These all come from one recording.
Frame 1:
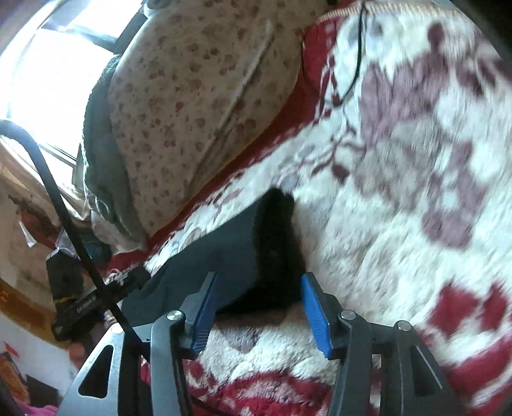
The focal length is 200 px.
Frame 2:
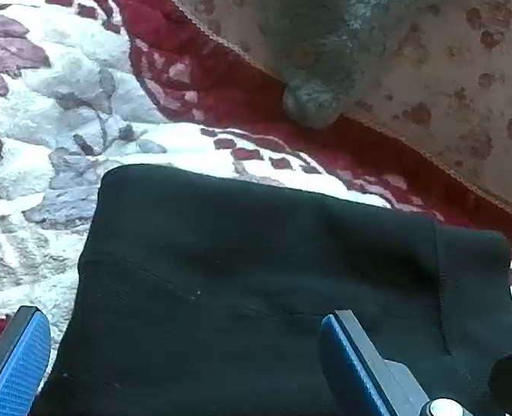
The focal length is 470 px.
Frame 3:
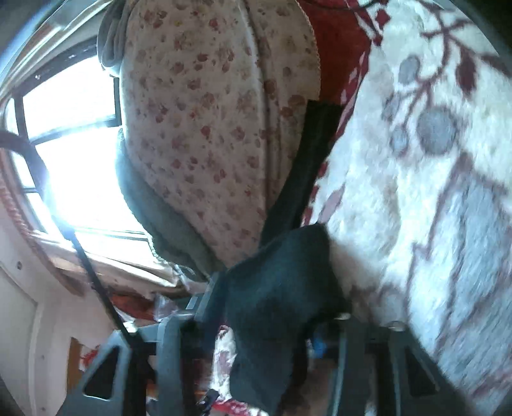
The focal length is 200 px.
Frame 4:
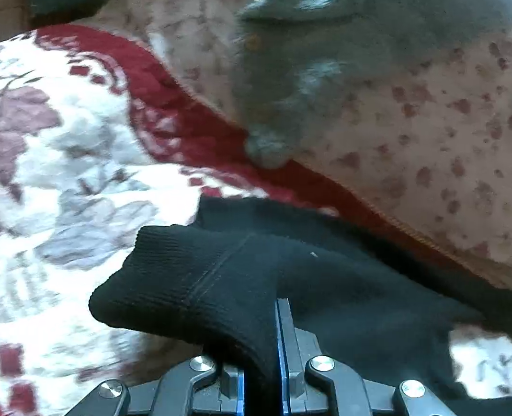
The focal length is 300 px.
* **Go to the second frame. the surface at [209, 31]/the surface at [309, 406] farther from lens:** surface at [209, 31]
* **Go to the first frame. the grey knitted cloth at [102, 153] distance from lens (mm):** 541
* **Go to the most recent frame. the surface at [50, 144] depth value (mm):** 259
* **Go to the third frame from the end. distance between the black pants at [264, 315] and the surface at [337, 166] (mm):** 265
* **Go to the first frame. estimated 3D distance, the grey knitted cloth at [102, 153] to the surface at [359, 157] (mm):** 812
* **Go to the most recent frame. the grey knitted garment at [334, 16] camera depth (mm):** 358
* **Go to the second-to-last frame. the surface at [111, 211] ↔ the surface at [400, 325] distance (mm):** 1824
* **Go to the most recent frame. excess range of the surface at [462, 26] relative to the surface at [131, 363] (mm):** 159
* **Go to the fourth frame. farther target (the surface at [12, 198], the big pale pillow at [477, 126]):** big pale pillow at [477, 126]
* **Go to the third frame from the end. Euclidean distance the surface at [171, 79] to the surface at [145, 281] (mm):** 331
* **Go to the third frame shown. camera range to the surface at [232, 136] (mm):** 360
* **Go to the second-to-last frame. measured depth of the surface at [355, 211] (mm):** 126
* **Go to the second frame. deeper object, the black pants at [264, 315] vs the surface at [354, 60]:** surface at [354, 60]
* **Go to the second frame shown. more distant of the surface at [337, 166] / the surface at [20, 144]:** surface at [337, 166]
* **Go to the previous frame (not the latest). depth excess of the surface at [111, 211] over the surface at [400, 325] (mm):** 1269
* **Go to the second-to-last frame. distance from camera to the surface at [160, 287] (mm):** 1177
